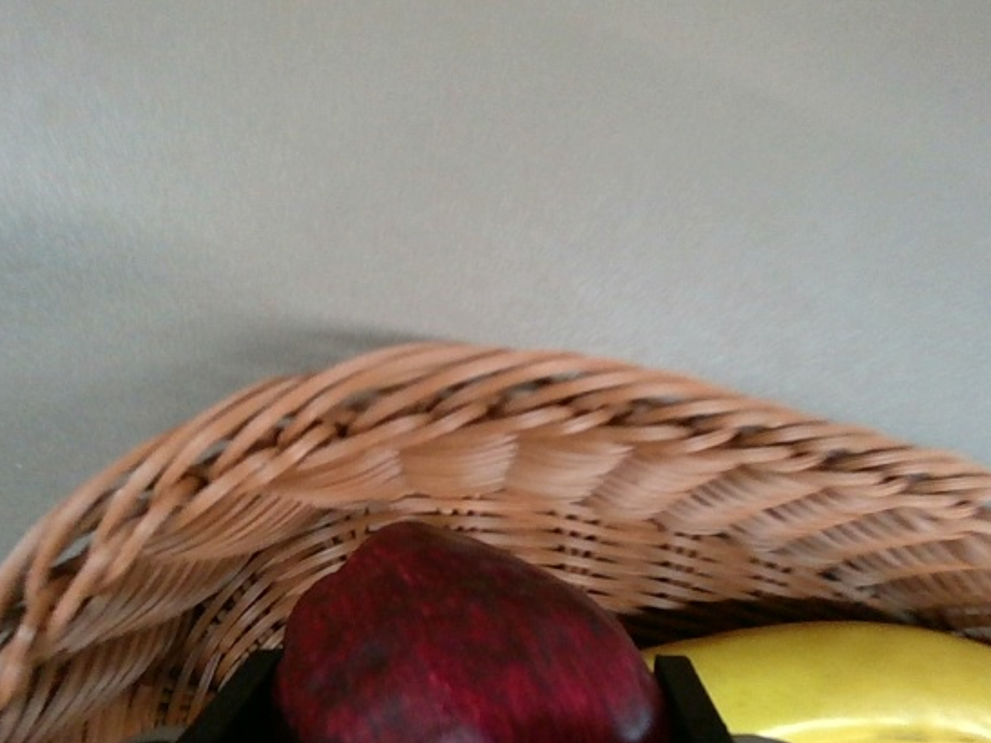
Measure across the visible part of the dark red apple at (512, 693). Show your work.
Actual size ≈ 7.0 cm
Opposite edges: (274, 693), (662, 693)
Size in the image = 662 - 274 = 388 px
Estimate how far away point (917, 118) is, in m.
0.217
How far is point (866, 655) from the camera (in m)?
0.195
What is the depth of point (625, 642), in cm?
13.0
